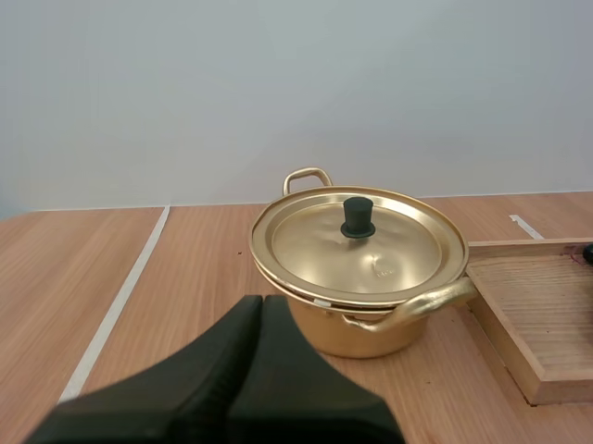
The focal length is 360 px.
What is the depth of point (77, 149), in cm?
44.8
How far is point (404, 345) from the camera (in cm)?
27.6
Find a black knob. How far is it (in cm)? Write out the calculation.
Position in the image: (359, 217)
Edges: (358, 196), (358, 239)
Size in the image = 239 - 196 = 43 px
Real size: about 3.4 cm
Depth = focal length * real size / size in the image = 360 * 3.4 / 43 = 28.5 cm
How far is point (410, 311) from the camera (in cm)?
20.8
